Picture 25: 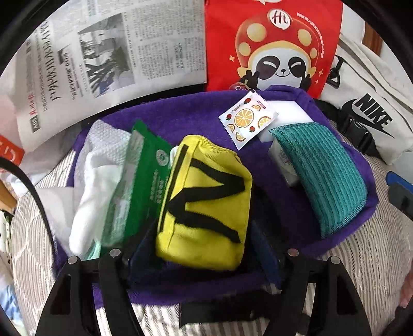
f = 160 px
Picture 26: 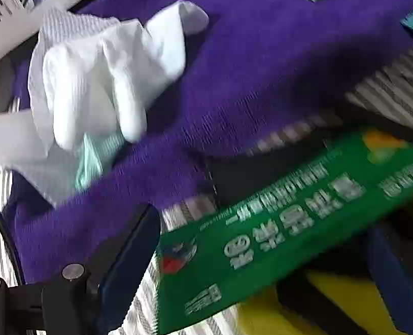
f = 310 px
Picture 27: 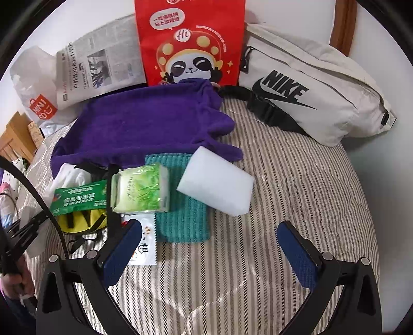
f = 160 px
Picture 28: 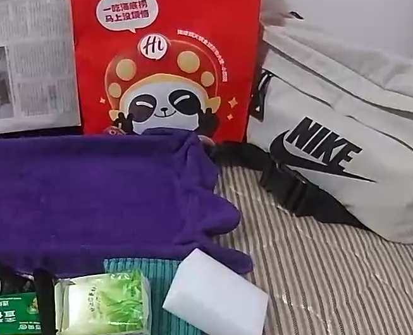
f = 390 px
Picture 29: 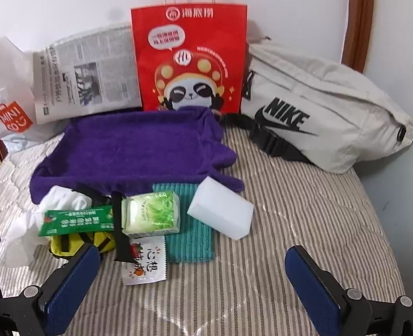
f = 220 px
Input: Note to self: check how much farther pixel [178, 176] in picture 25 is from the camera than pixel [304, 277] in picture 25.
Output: About 6.7 cm.
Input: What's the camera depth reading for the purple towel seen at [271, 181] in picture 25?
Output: It's roughly 15.4 cm from the lens.
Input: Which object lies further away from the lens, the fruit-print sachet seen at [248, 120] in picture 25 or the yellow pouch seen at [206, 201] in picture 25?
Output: I think the fruit-print sachet.
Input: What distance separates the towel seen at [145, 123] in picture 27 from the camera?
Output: The depth is 29.2 cm.
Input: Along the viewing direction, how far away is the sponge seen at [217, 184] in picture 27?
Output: Roughly 17.1 cm from the viewpoint.
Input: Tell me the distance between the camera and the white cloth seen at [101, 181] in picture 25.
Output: Roughly 10.3 cm.
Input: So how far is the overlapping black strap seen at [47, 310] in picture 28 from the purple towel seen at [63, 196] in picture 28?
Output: Best guess: 17.9 cm.
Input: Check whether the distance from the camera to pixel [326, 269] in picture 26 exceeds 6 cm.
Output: Yes
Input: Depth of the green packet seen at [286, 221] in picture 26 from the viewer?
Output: Maybe 11.2 cm.
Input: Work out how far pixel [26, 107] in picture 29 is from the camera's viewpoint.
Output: 37.0 cm from the camera.
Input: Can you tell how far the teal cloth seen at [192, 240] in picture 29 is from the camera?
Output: Its depth is about 27.0 cm.
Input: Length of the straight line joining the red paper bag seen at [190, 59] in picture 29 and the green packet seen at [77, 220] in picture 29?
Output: They're about 36.7 cm apart.
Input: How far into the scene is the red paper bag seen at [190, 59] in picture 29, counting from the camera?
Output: Maybe 41.3 cm.
